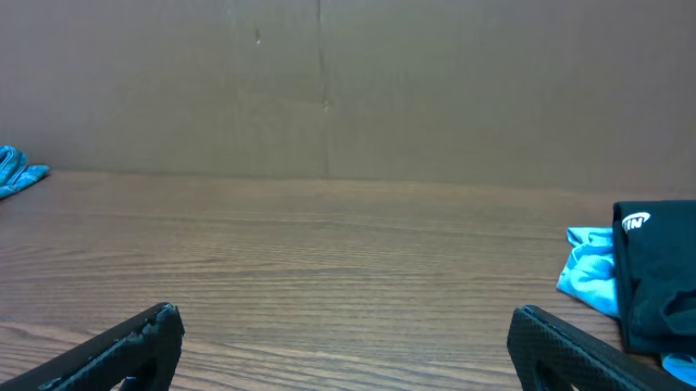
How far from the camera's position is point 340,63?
55.9cm

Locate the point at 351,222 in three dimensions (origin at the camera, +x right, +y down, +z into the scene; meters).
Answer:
(0.010, 0.040, 0.509)

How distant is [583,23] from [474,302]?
424mm

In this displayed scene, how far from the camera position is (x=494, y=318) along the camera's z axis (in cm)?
33.8

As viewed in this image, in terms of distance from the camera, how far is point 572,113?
541mm

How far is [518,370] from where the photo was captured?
9.2cm

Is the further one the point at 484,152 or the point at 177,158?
the point at 177,158

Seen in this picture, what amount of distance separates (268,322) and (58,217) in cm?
43.3

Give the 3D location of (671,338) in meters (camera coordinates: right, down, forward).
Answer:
(0.243, 0.108, 0.261)

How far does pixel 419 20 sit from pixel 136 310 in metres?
0.520

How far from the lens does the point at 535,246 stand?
1.458 feet

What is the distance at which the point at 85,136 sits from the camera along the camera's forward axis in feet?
2.245

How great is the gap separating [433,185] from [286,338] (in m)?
0.388

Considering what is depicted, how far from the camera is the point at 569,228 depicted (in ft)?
1.494

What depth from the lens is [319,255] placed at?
17.28 inches

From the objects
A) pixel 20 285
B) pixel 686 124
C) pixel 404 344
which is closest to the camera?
pixel 404 344

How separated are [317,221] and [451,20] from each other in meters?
0.352

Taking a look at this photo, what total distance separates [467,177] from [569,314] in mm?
308

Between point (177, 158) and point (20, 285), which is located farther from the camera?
point (177, 158)

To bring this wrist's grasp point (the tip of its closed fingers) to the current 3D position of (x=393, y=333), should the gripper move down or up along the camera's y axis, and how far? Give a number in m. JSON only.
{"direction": "down", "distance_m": 0.094}

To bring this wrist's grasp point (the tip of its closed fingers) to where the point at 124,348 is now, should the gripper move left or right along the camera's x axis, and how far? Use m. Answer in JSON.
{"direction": "left", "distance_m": 0.045}

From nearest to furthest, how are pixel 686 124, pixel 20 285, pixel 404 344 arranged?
1. pixel 404 344
2. pixel 20 285
3. pixel 686 124

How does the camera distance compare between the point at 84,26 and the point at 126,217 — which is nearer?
the point at 126,217

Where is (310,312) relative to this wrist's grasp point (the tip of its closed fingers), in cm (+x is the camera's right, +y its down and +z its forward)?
(-3.4, 8.3, 25.8)

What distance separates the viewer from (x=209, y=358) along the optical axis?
0.999 feet

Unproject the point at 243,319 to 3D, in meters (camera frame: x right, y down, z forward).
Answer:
(-0.100, 0.123, 0.344)

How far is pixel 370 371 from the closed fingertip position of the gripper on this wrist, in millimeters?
226
